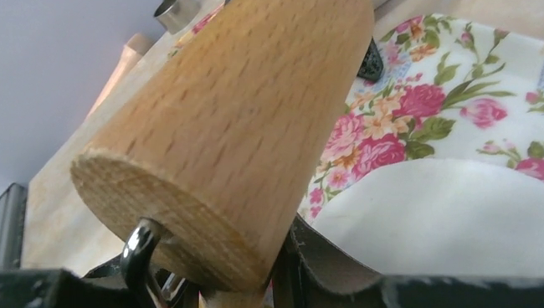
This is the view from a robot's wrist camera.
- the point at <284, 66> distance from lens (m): 0.095
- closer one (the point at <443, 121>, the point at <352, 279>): point at <352, 279>
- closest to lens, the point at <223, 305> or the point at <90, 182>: point at <90, 182>
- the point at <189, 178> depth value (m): 0.070
